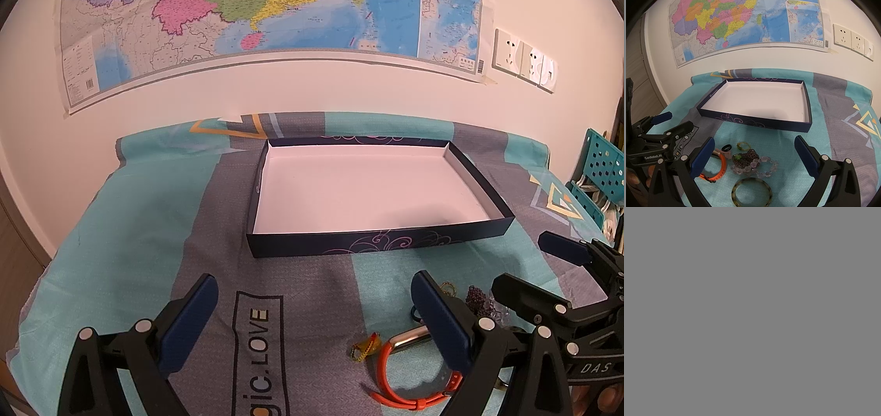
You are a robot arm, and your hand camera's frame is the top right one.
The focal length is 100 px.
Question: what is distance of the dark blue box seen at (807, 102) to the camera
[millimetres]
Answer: Around 215 millimetres.

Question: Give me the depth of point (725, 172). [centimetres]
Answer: Point (725, 172) sits about 14.2 centimetres away.

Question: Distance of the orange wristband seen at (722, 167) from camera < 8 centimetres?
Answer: nope

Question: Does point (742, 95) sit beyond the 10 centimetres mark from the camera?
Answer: yep

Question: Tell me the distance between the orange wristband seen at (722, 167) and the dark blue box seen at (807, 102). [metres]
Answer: My estimate is 0.232 metres.

